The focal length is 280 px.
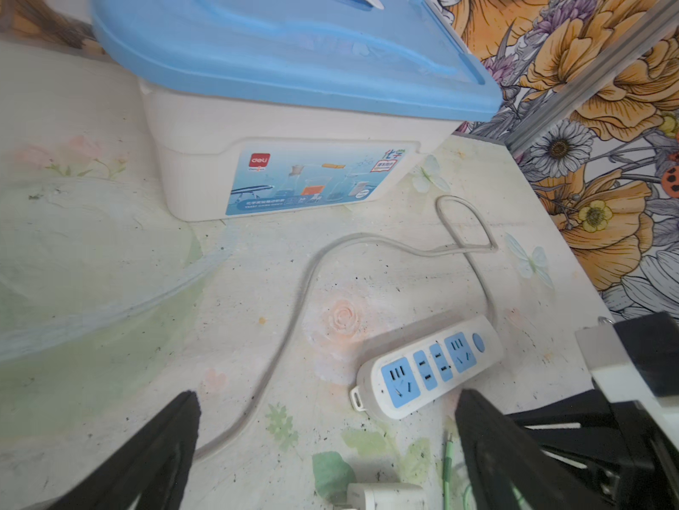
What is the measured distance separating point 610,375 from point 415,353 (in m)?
0.15

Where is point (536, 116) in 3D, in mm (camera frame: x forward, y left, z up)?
(724, -493, 326)

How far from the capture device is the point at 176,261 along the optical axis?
10.08 inches

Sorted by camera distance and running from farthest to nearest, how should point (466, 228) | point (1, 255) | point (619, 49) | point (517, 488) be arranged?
point (619, 49) > point (466, 228) > point (1, 255) > point (517, 488)

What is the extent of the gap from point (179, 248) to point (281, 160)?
4.88 inches

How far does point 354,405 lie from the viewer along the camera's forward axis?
0.27m

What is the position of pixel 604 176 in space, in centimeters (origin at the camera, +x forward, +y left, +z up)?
(63.0, -57.3, 16.0)

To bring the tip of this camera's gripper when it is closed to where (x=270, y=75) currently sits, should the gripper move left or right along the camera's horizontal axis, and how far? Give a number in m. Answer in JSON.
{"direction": "left", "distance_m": 0.034}

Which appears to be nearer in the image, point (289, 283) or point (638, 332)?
point (638, 332)

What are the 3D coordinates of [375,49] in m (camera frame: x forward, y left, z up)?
(0.214, -0.027, 0.146)

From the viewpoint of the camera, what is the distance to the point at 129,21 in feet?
0.40

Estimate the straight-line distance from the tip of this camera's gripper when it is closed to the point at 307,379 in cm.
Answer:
17.9

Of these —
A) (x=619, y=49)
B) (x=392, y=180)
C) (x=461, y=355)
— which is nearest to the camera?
(x=461, y=355)

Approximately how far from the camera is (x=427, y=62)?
25.0cm

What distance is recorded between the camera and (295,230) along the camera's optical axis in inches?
12.95

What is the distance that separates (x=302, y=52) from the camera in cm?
16.4

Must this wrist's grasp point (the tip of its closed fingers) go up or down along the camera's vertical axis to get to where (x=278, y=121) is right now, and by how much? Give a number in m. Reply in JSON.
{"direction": "up", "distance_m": 0.135}

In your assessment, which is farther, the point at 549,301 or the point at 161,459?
the point at 549,301

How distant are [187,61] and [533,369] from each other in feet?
1.61

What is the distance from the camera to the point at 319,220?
35.1cm

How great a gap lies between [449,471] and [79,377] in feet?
1.05

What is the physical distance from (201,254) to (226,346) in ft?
0.28

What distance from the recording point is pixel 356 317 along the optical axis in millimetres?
313

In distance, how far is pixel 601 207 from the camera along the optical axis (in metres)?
0.64

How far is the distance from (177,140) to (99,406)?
178 millimetres

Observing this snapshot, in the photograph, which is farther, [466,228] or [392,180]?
[466,228]

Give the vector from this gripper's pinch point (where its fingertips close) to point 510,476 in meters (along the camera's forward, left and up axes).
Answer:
(-0.023, -0.045, -0.003)
